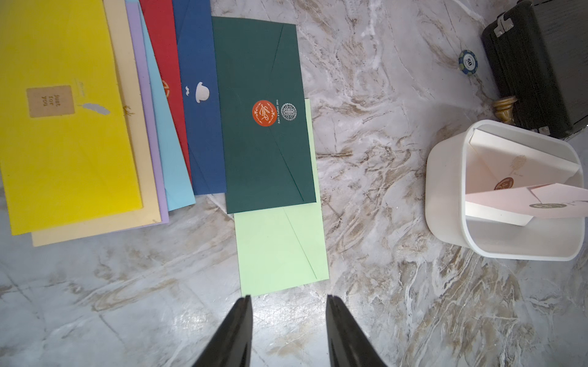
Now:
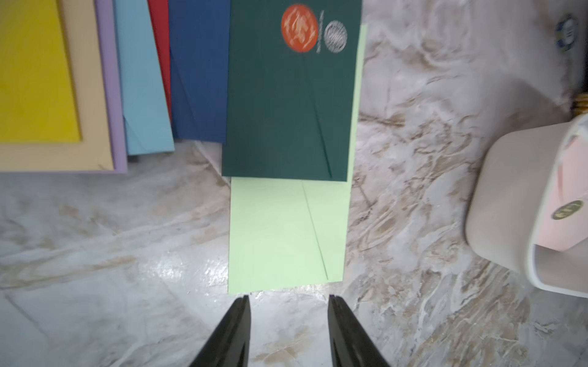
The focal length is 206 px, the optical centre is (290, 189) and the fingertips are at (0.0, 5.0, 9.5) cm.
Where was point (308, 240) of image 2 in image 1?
[296, 250]
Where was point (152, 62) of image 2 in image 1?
[178, 153]
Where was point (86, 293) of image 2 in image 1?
[147, 309]
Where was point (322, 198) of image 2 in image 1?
[300, 217]
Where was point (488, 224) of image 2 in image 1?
[436, 213]
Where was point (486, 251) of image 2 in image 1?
[445, 236]
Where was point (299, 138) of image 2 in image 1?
[276, 178]
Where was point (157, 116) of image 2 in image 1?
[184, 184]
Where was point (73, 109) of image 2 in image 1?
[138, 189]
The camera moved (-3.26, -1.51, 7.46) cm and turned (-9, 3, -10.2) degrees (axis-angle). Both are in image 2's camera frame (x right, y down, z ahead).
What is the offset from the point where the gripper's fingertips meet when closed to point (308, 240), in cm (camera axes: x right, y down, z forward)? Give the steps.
Match in image 1: (296, 250)
Lens distortion: small
With the camera's turn undone = (296, 250) rotated by (9, -3, 10.2) degrees = (277, 215)
Parallax in x = 277 − 308 = -31 px
Pixels from centre = 277 − 290 = -13 px
Depth = (focal length × move right − pixels from centre × move ahead) ÷ parallax = (206 × (-3.26) − (-13) × 7.46) ÷ (-31) = (-671.56 − (-96.98)) ÷ (-31) = -574.58 ÷ (-31) = 18.5 cm
Right of the camera ≈ 1.6 cm
Down from the camera ≈ 4.4 cm
Offset = (right, down, depth) − fingertips = (1.6, 4.4, 18.5) − (0.0, 5.0, 9.5) = (1.6, -0.6, 9.0) cm
Between the fingers? no
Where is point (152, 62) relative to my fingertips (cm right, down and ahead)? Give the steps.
Match in image 1: (178, 153)
Lens distortion: small, but non-square pixels can throw off triangulation
Estimated depth ≈ 13.1 cm
Right of the camera ≈ -8.8 cm
Down from the camera ≈ -7.6 cm
Offset = (right, down, depth) − fingertips = (-8.8, -7.6, 13.1) − (0.0, 5.0, 9.5) = (-8.8, -12.6, 3.6) cm
Between the fingers? no
